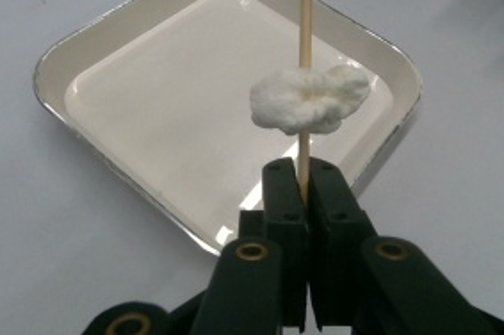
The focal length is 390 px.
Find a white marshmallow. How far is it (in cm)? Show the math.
Position in the image: (305, 98)
Opposite edges: (308, 71), (312, 133)
Span in the image = √((312 − 308)² + (133 − 71)²) = 62 px
Actual span ≈ 1.3 cm
Depth = focal length × actual span / span in the image = 390 × 1.3 / 62 = 8.2 cm
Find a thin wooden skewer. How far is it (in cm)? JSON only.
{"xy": [305, 189], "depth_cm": 8.9}
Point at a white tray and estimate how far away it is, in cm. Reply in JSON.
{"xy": [145, 81], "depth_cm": 20.1}
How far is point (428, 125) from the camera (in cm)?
20.9
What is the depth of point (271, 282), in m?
0.061
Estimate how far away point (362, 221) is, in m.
0.074
